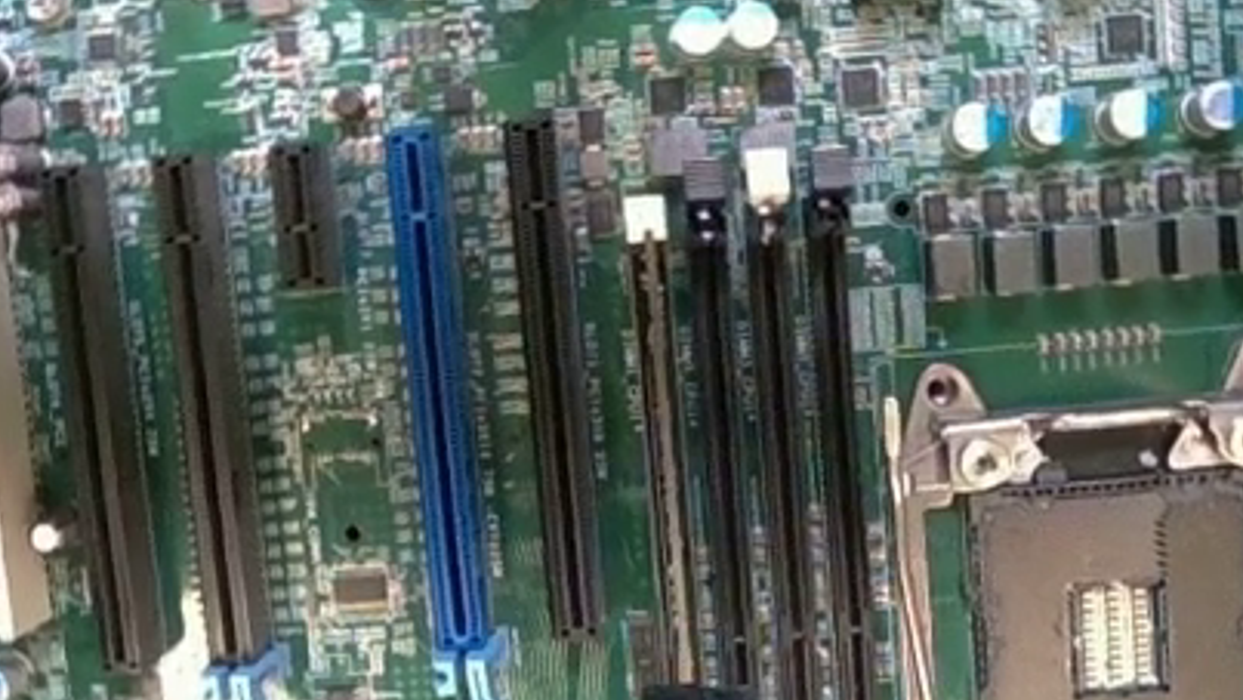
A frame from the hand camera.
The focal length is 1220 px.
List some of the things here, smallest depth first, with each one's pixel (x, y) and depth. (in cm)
black RAM slot: [649, 257]; 17.9 cm
cylindrical capacitor: [1127, 115]; 20.0 cm
black RAM slot: [553, 353]; 20.5 cm
blue PCIe slot: [430, 300]; 20.8 cm
black expansion slot: [226, 513]; 21.0 cm
black RAM slot: [115, 519]; 21.0 cm

